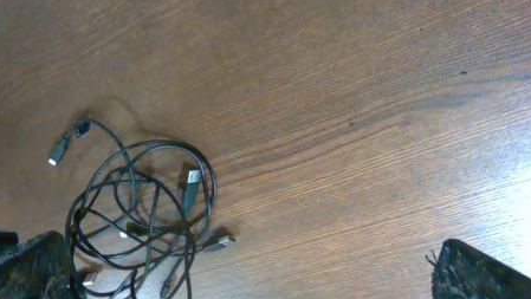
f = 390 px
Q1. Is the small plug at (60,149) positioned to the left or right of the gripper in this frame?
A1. Left, that's it.

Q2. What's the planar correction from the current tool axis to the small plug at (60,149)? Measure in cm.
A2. Shift 20.6 cm left and 12.9 cm down.

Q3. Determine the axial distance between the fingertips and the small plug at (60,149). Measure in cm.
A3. Approx. 27.7 cm.

